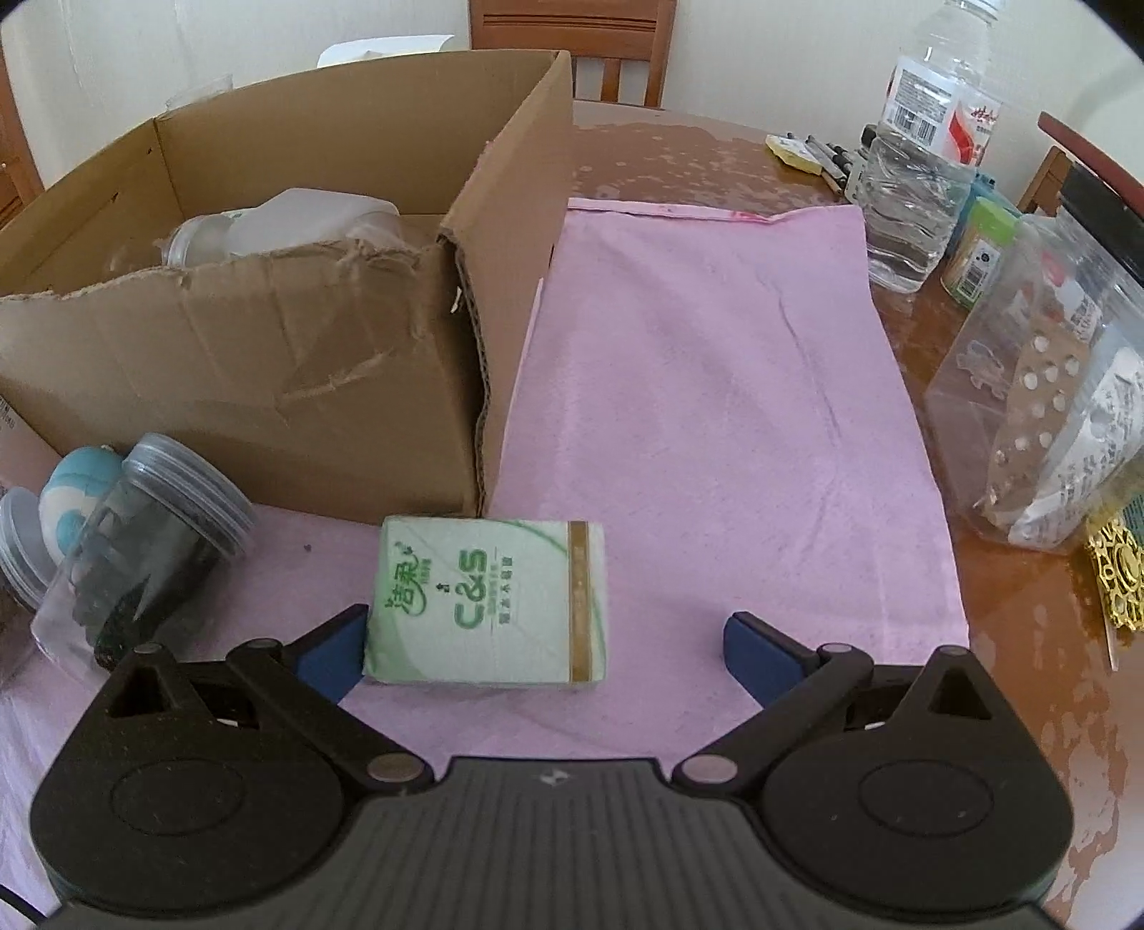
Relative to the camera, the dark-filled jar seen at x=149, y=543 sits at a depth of 4.7 in.
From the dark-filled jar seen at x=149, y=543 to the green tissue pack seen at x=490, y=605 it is 4.0 in.
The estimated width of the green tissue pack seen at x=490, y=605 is 2.2 in.
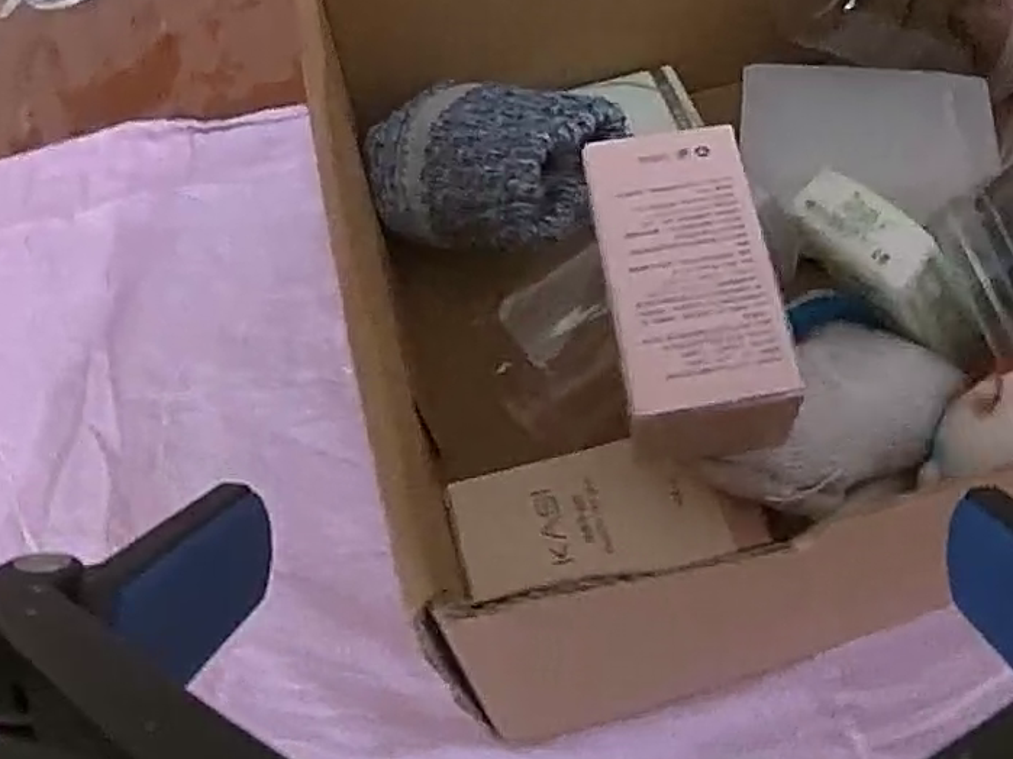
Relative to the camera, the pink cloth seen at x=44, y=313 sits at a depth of 13.5 in.
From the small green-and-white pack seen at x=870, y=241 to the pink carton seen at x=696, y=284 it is 2.1 in.
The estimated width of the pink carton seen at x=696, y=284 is 1.6 in.
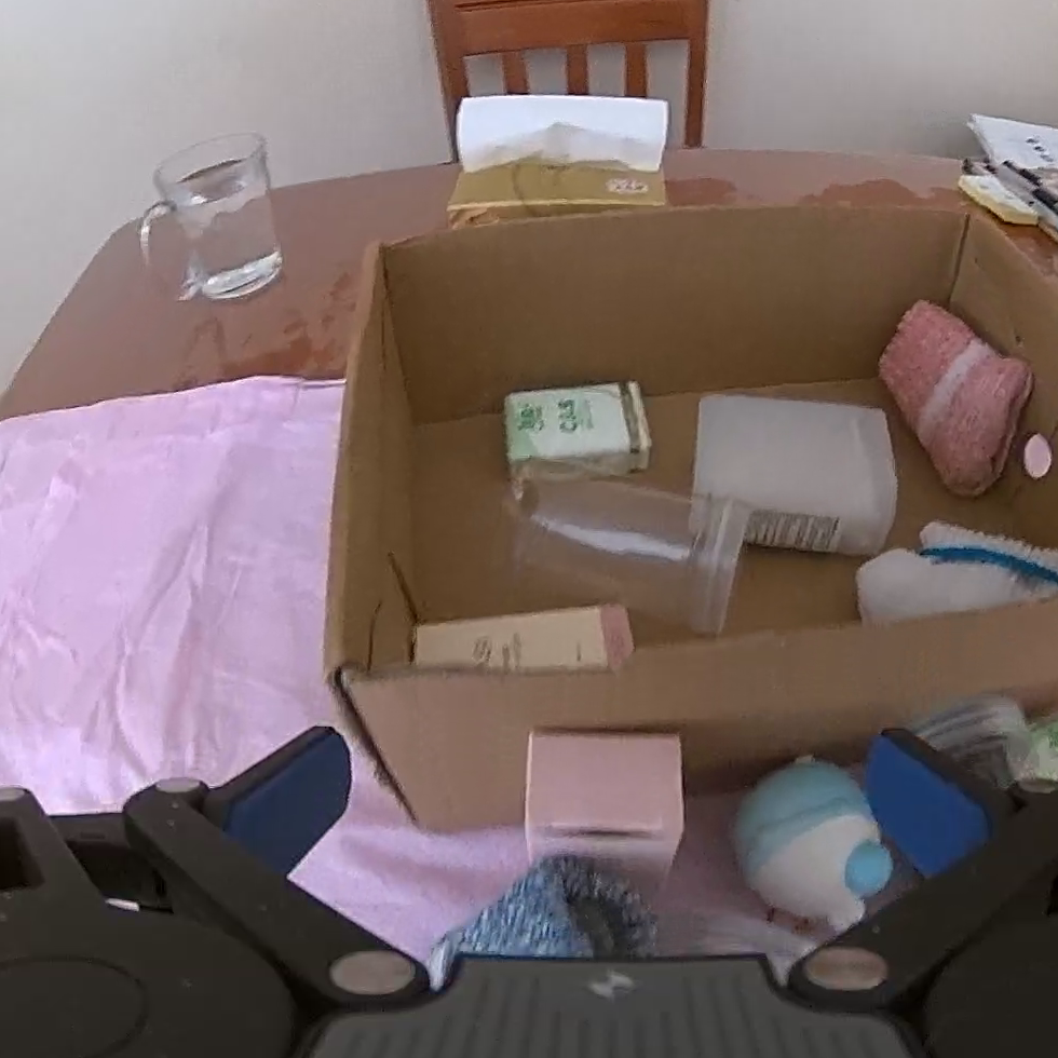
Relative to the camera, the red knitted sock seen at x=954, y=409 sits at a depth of 13.3 in.
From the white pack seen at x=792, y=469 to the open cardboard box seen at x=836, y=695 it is 5.1 in.
